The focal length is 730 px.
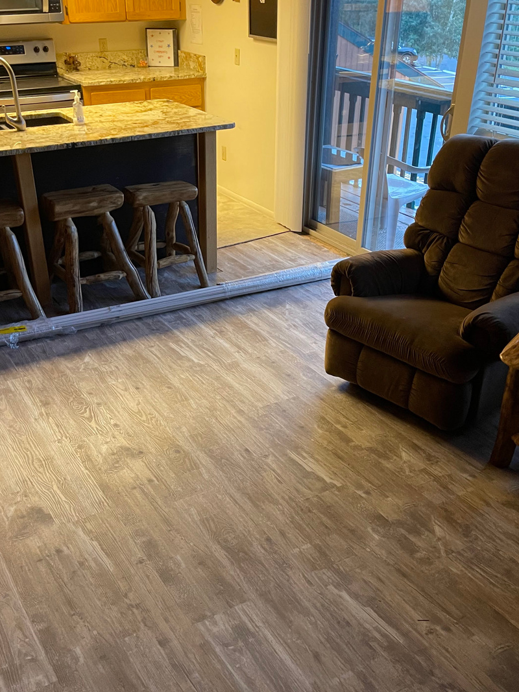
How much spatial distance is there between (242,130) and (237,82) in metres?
0.37

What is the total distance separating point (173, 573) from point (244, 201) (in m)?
4.38

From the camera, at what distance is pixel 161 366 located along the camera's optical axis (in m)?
3.76

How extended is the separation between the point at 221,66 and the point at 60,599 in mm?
5037

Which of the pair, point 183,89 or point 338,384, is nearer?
point 338,384

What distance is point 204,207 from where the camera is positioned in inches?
186

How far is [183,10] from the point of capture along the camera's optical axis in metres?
6.68

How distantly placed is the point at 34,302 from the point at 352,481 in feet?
7.24

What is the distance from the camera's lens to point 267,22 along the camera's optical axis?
17.7 ft

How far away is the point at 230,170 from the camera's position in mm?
6464

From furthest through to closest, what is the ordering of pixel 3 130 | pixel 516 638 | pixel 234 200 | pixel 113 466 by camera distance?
pixel 234 200
pixel 3 130
pixel 113 466
pixel 516 638

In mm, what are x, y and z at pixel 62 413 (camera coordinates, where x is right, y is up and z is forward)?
(-902, -309, 3313)

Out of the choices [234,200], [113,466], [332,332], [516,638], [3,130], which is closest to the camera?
[516,638]

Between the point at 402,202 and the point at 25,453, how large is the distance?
116 inches

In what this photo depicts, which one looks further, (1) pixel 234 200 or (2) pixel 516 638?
(1) pixel 234 200

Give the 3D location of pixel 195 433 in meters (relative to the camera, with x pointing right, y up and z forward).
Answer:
(-0.28, -0.38, 3.18)

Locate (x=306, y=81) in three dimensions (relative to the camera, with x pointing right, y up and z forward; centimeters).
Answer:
(32, 181, 518)

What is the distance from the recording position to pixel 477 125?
4.08 metres

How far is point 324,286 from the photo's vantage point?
4791mm

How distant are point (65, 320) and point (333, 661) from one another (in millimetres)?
2622

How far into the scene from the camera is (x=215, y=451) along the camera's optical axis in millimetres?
3051

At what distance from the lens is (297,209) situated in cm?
558
